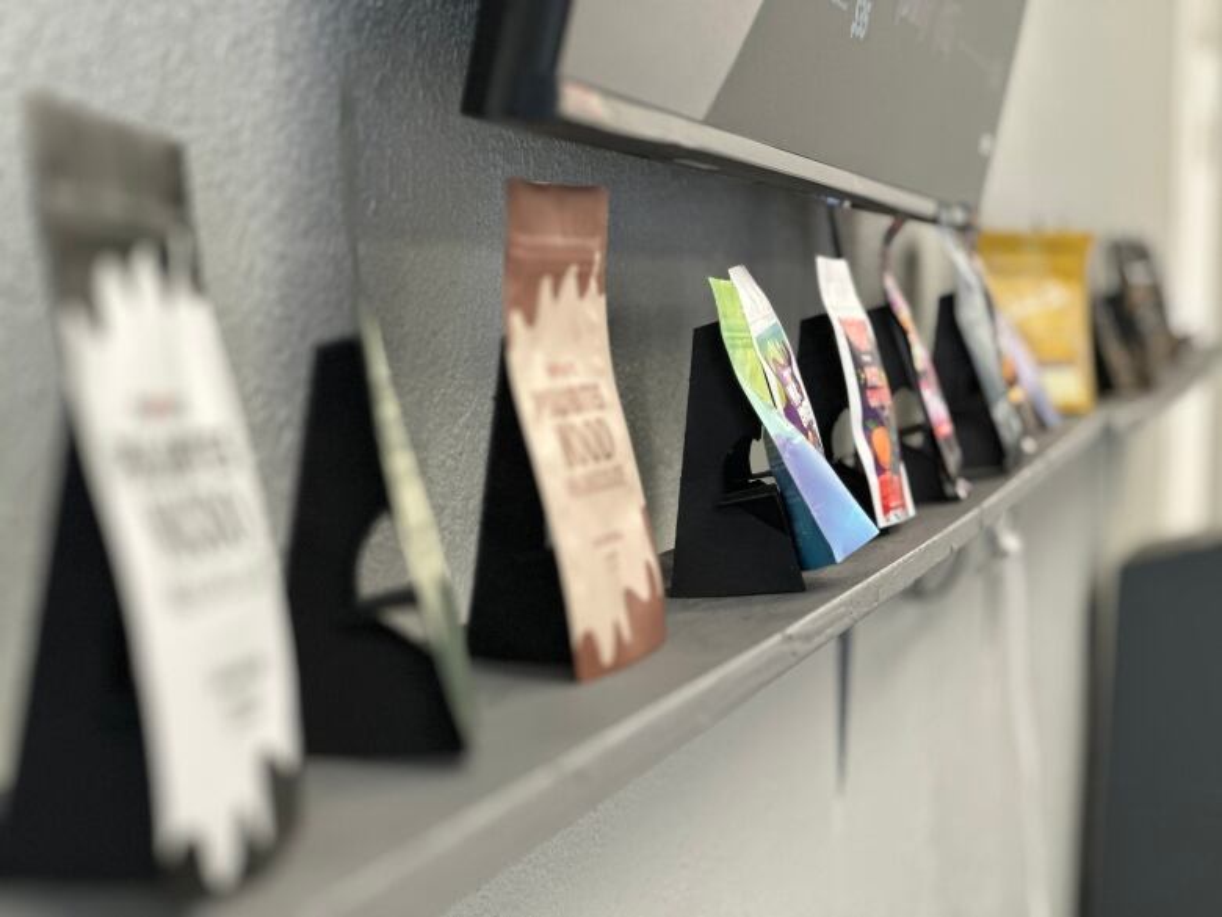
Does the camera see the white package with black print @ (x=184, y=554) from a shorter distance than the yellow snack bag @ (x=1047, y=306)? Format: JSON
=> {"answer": true}
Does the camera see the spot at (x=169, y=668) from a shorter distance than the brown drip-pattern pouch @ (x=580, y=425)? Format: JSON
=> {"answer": true}
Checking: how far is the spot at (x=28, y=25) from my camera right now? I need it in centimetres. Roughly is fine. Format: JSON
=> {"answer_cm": 63}
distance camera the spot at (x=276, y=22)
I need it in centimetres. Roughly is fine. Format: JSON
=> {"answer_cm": 72}
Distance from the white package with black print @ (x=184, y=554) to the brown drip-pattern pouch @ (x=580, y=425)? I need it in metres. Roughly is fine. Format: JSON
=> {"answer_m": 0.23}
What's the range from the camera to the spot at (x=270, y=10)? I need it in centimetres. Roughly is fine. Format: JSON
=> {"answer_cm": 72}
